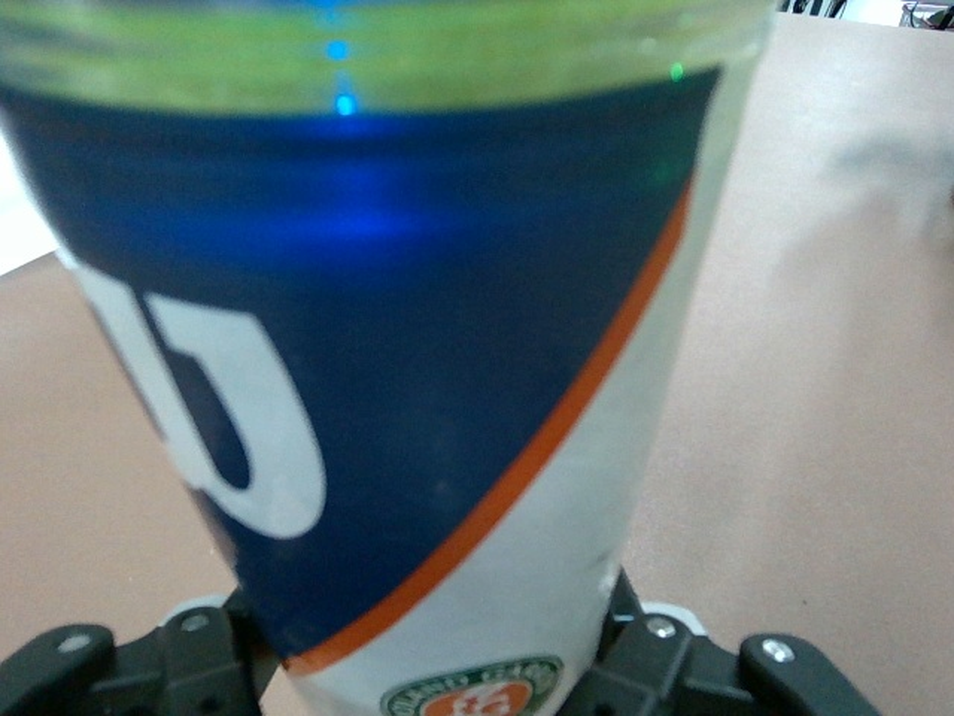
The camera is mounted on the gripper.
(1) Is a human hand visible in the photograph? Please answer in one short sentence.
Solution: No, there is no human hand visible in the photograph.
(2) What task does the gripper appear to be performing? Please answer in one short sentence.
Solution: The gripper appears to be grasping a tapered, cup-like container that stands on a flat surface.
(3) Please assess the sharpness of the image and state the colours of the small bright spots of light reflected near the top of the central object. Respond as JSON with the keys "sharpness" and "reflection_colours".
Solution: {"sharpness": "somewhat soft", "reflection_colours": ["blue", "green"]}
